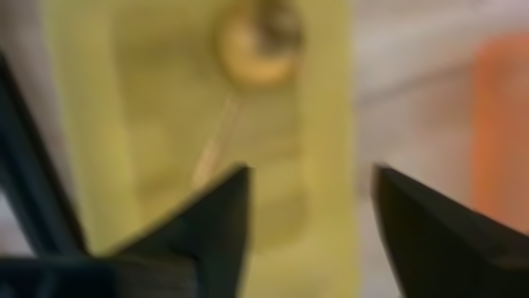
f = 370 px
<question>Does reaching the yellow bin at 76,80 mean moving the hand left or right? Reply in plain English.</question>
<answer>To reach the yellow bin at 76,80, the hand has to go left.</answer>
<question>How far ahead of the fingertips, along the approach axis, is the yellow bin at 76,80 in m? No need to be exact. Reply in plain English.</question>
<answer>The yellow bin at 76,80 lies ahead of the gripper tips, along the gripper axis, by 0.10 m.</answer>
